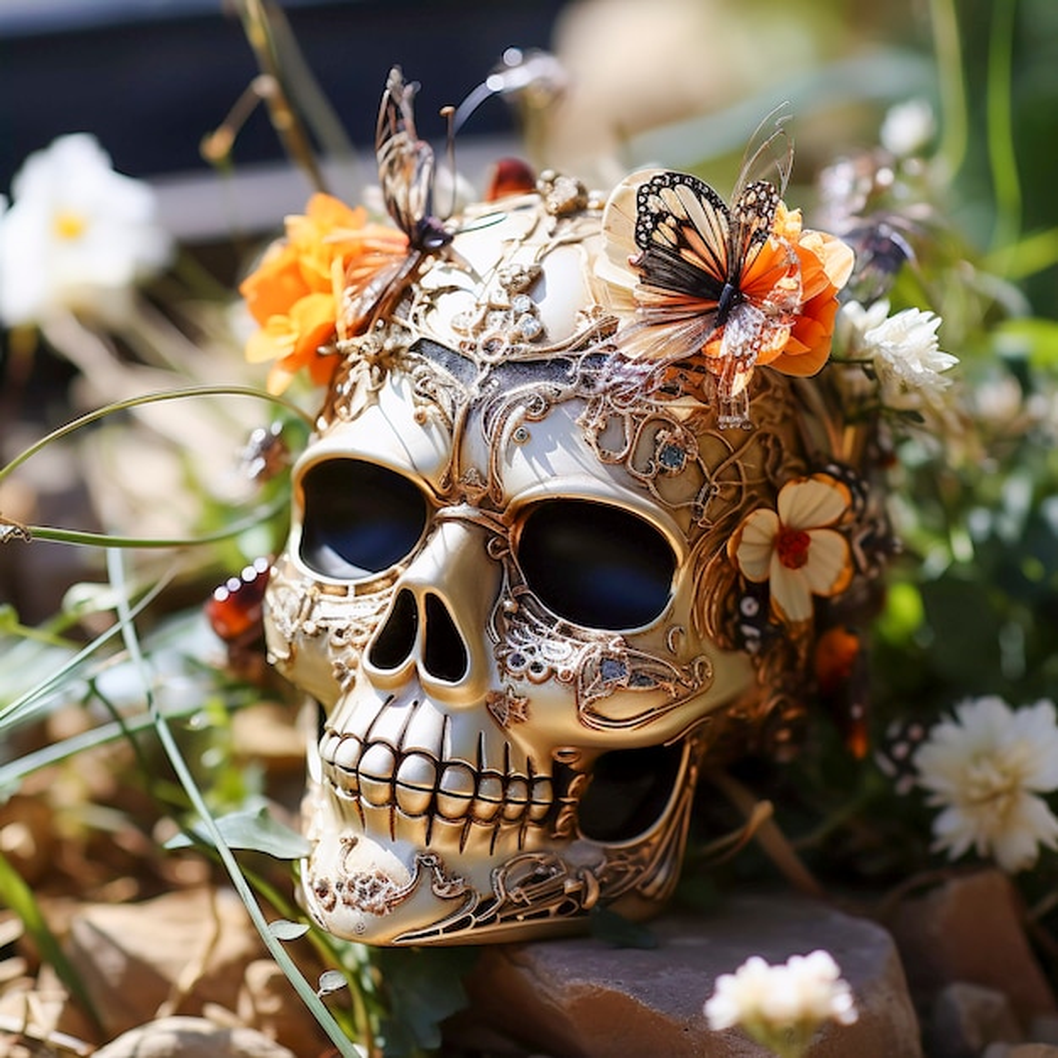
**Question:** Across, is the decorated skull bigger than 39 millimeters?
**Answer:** yes

